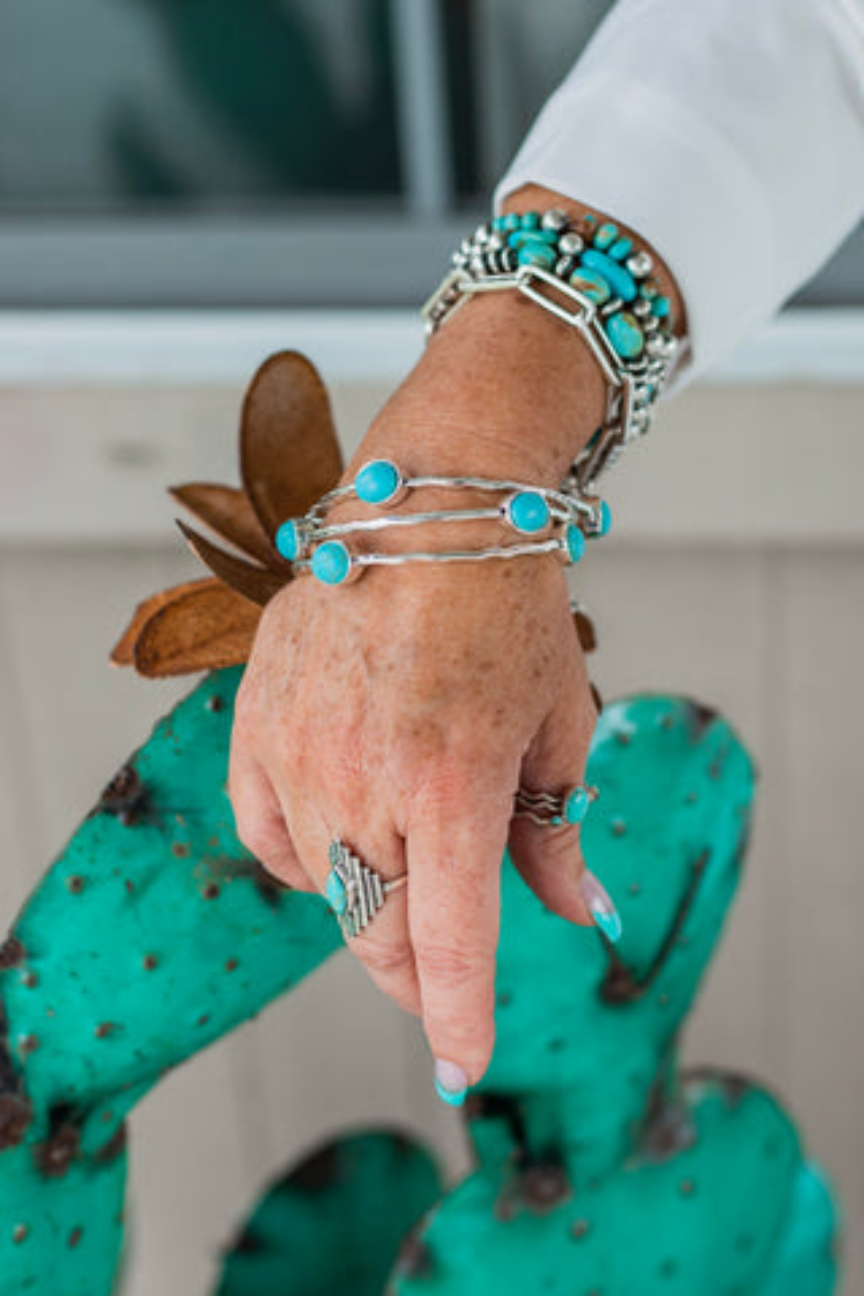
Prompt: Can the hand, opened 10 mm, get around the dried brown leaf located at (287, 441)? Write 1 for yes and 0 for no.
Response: 0

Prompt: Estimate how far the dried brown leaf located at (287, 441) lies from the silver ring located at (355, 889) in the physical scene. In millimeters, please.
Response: 127 mm

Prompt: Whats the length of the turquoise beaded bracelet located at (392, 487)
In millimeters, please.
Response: Somewhere around 70 mm.

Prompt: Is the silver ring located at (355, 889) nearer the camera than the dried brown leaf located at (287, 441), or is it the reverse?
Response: The silver ring, by the look of it.

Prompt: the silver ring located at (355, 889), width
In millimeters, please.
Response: Close to 20 mm.

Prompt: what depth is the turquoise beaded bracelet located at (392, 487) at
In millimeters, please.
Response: 421 mm or so.

